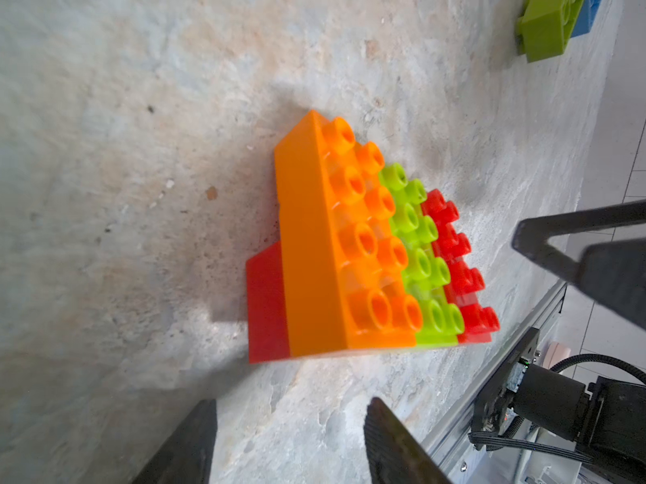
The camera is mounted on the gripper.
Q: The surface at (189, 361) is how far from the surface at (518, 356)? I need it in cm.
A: 40.0 centimetres
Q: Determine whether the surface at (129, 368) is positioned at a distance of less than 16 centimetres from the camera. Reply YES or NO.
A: YES
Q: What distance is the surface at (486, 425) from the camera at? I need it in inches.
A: 11.8 inches
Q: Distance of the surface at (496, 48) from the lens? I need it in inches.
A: 7.5 inches
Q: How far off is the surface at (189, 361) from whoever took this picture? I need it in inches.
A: 3.1 inches
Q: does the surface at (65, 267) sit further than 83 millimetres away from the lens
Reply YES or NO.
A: NO
